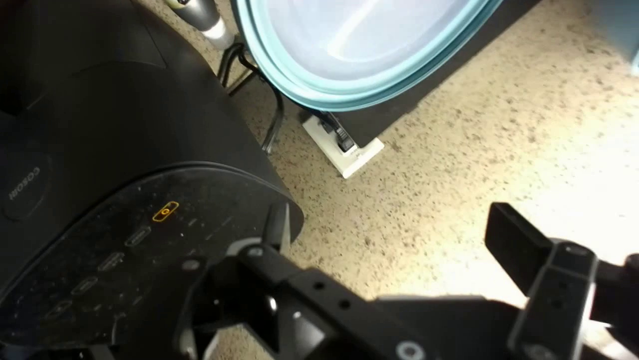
measured depth of the spot at pixel x=540, y=114 (millimeters) = 447
measured depth of the spot at pixel x=282, y=265 (millimeters) = 108
measured depth of the spot at pixel x=579, y=293 (millimeters) = 88
